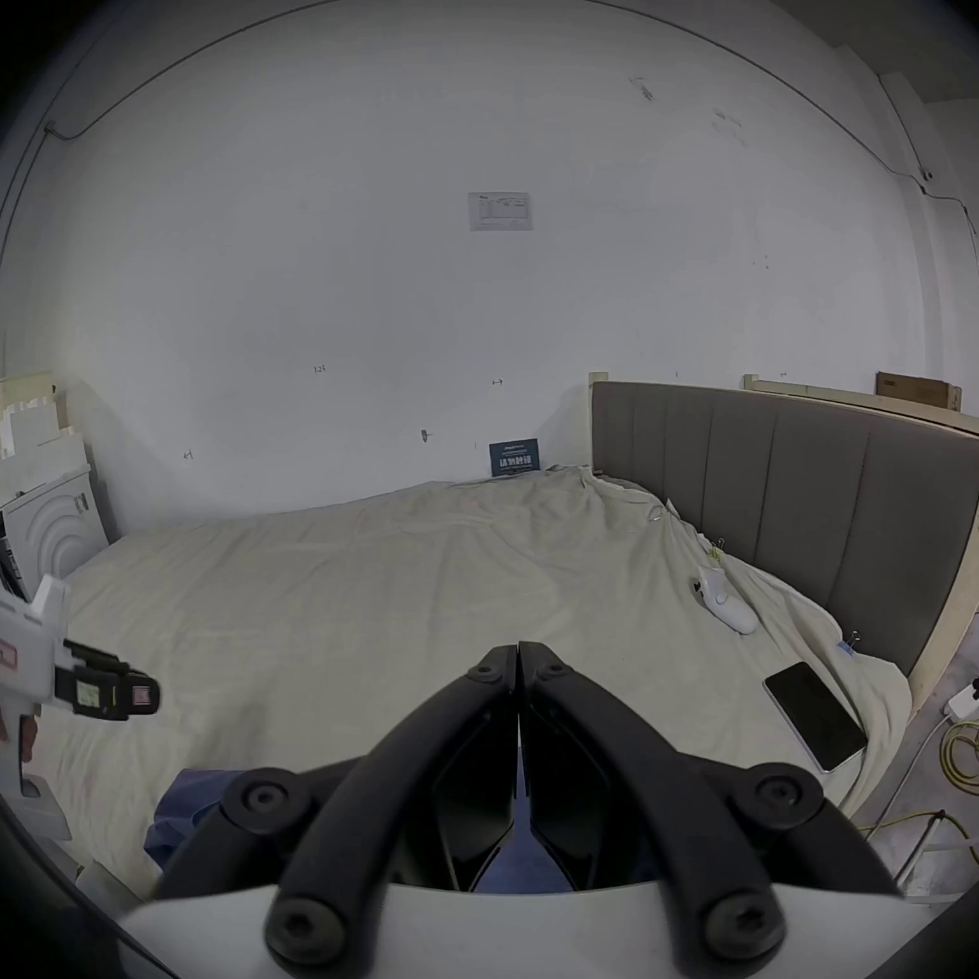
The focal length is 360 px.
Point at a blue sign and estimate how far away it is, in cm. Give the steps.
Position in the image: (508, 457)
Edges: (491, 460), (538, 454)
Size in the image = sqrt((538 - 491)^2 + (460 - 454)^2) = 47 px
Actual size ≈ 17.3 cm
Distance = focal length * actual size / size in the image = 360 * 17.3 / 47 = 132.5 cm
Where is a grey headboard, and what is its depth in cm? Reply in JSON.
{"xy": [840, 525], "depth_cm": 35.0}
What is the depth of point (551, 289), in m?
1.15
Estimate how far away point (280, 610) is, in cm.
53.6
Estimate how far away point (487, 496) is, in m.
1.02
